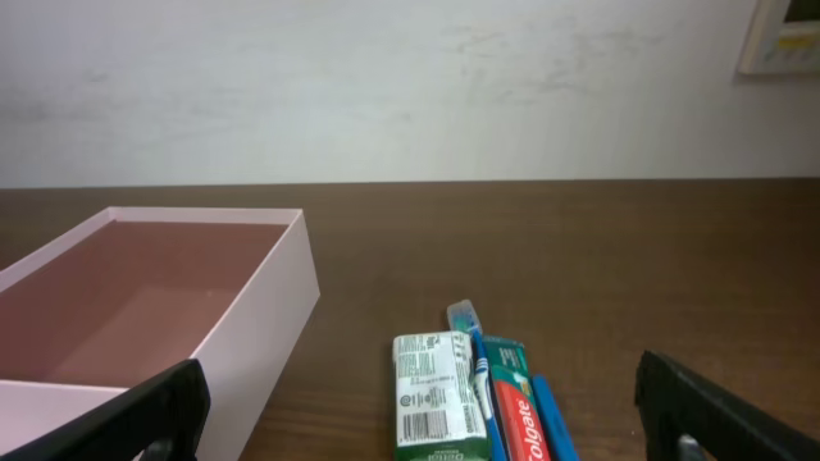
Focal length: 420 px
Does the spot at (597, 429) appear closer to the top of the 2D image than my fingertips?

No.

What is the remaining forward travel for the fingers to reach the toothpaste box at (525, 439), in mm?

Roughly 98 mm.

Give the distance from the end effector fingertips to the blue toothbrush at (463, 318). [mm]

Roughly 259 mm.

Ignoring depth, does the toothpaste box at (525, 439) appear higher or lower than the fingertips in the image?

Lower.

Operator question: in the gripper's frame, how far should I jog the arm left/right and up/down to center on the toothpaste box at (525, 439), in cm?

Right by 7.0 cm / down by 14.2 cm.

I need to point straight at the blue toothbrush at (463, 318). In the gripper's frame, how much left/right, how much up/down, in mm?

Right by 46 mm / down by 140 mm.

